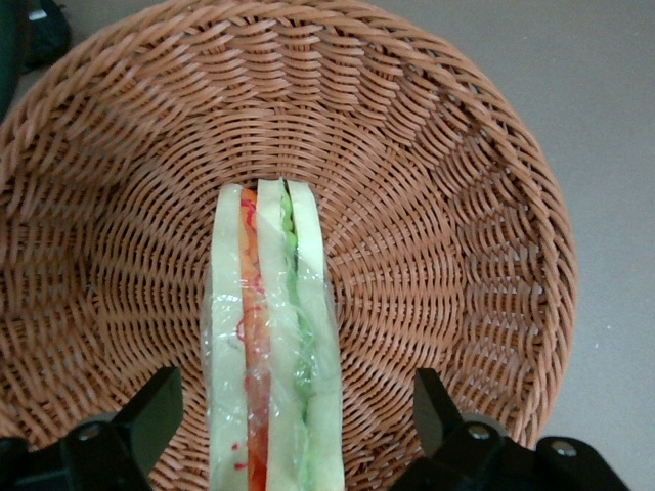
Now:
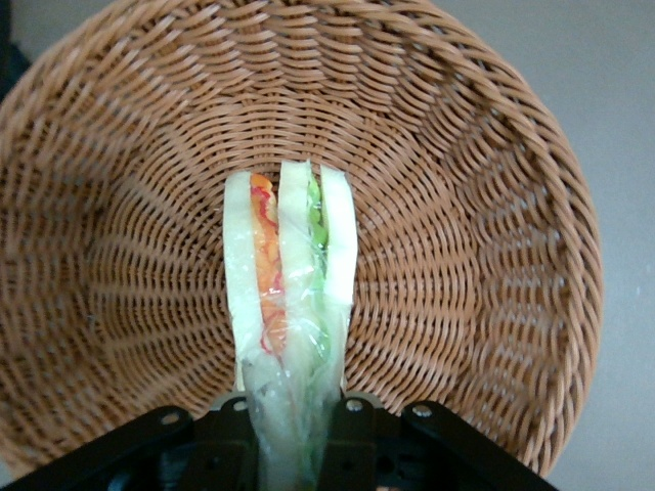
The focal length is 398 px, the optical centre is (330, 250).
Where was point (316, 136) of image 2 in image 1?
[339, 155]
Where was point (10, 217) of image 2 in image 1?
[32, 181]
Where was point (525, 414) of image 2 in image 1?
hidden
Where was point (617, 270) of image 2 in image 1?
[582, 324]
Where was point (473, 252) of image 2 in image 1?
[461, 287]
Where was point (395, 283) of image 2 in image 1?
[387, 305]
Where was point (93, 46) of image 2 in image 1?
[148, 35]
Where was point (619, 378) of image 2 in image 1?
[565, 419]
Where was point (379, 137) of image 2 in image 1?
[397, 168]
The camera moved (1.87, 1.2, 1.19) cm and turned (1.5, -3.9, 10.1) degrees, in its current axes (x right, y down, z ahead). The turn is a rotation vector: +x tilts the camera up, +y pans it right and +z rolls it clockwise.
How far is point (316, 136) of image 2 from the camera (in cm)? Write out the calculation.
In image 1: (339, 155)
Lens distortion: small
Corrected for the turn = (339, 155) rotated by (-1.5, 3.9, -10.1) degrees = (350, 163)
Parallax in x = 350 - 316 = 34 px
Pixels from centre = 350 - 330 = 20 px
Depth = (focal length × move right - pixels from centre × move ahead) / parallax = (398 × 1.87 - 20 × 1.19) / 34 = (744.26 - 23.8) / 34 = 720.46 / 34 = 21.2 cm
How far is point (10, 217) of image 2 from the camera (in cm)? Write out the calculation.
In image 1: (32, 181)
Lens distortion: small
Corrected for the turn = (32, 181) rotated by (-1.5, 3.9, -10.1) degrees = (67, 243)
Parallax in x = 67 - 10 = 57 px
Pixels from centre = 67 - 330 = -263 px
Depth = (focal length × move right - pixels from centre × move ahead) / parallax = (398 × 1.87 - (-263) × 1.19) / 57 = (744.26 - (-312.97)) / 57 = 1057.23 / 57 = 18.5 cm
